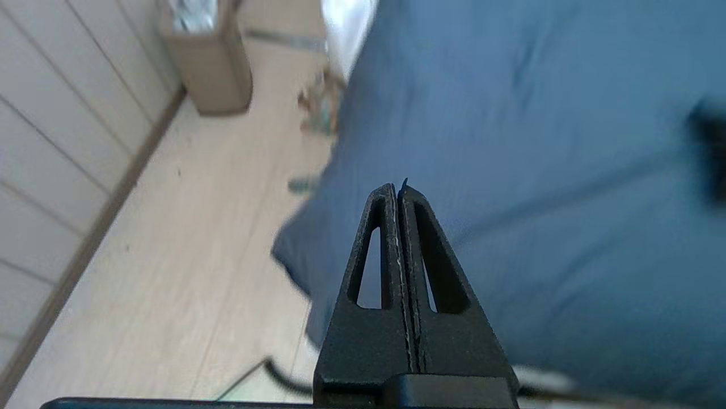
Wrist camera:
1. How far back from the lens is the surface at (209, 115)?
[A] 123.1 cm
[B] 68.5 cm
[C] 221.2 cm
[A]
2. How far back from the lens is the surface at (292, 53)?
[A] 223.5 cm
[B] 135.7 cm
[B]
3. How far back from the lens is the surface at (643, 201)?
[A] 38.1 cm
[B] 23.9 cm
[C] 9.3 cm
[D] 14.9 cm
[A]
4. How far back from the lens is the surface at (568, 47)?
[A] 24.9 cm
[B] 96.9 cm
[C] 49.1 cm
[C]
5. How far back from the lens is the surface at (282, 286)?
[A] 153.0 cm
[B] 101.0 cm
[B]
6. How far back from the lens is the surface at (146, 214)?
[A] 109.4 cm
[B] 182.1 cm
[A]
